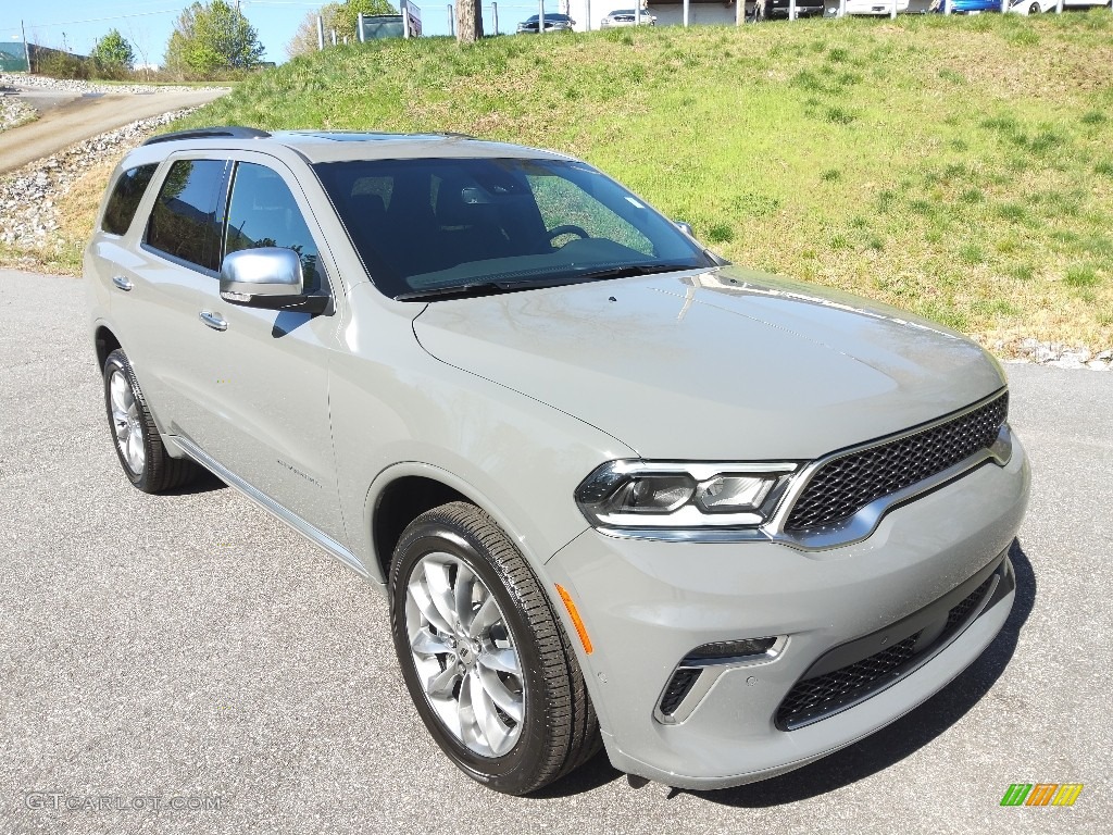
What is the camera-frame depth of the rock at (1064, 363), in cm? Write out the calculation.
Edge pixels: (1044, 361), (1085, 366)
True size parallel to the image plane ~ 32.8 cm
Size in pixels = sqrt((1085 - 1044)**2 + (366 - 361)**2) = 41 px
Focal length ~ 920 px
Distance = focal length * true size / size in pixels = 920 * 32.8 / 41 = 736.0 cm
